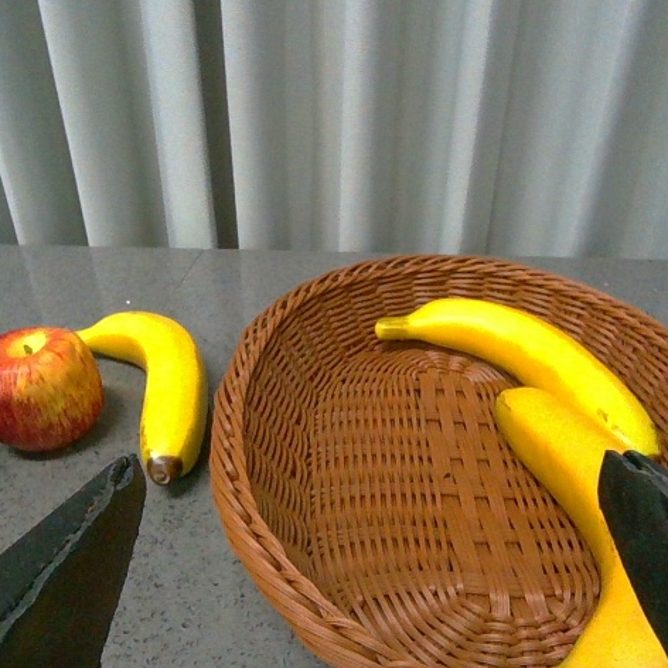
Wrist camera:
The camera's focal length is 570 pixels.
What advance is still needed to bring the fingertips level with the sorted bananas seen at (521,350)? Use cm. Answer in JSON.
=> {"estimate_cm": 23.6}
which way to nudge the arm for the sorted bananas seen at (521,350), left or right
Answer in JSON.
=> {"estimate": "right"}
